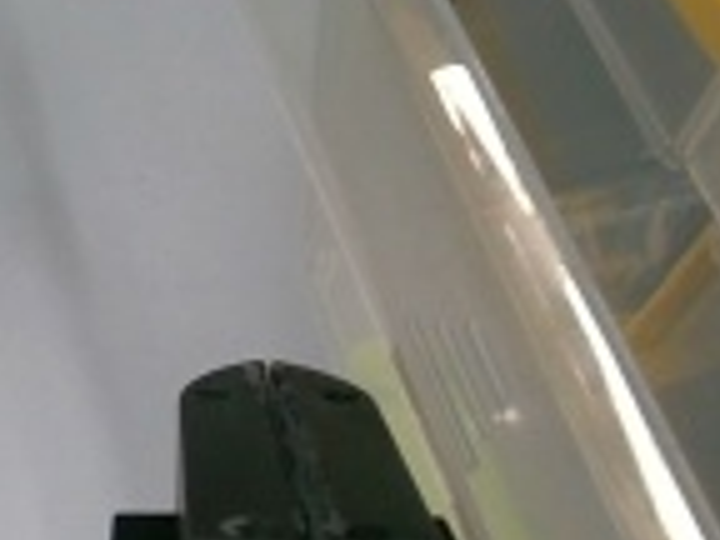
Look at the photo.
Looking at this photo, is the point at <17, 367> or the point at <2, 32> farther from where the picture was taken?
1: the point at <17, 367> 2: the point at <2, 32>
2
How far is the point at <102, 167> beyond the point at <567, 67> as seen from the camera?
1: 85 millimeters 2: 43 millimeters
2
Based on this photo, what's the distance between the point at <102, 167> and the point at <222, 257>?
1: 46 millimeters 2: 29 millimeters 3: 74 millimeters 4: 118 millimeters
1
